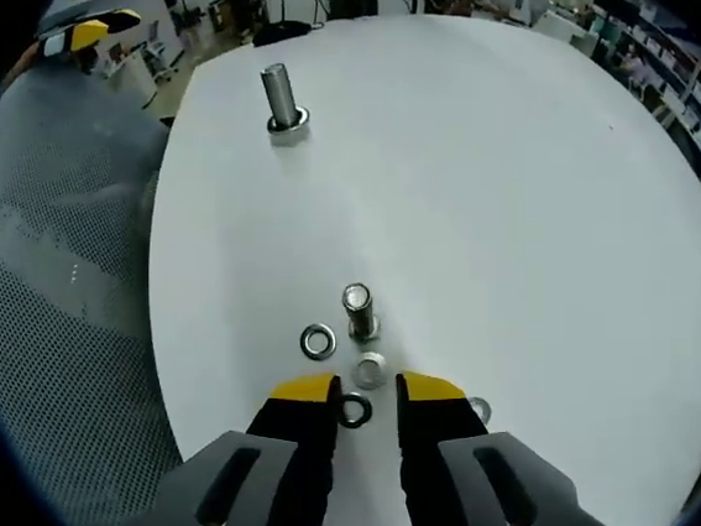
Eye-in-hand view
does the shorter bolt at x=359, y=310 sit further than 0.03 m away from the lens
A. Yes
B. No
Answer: A
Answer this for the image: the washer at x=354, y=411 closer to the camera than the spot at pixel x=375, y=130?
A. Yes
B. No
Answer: A
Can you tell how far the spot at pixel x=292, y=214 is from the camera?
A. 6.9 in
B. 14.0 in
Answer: A
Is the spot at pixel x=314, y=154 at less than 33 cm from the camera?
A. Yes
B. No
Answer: A
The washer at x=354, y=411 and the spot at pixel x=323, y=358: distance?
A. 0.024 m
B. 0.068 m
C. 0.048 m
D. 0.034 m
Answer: D
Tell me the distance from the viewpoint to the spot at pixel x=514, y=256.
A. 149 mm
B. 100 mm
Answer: A
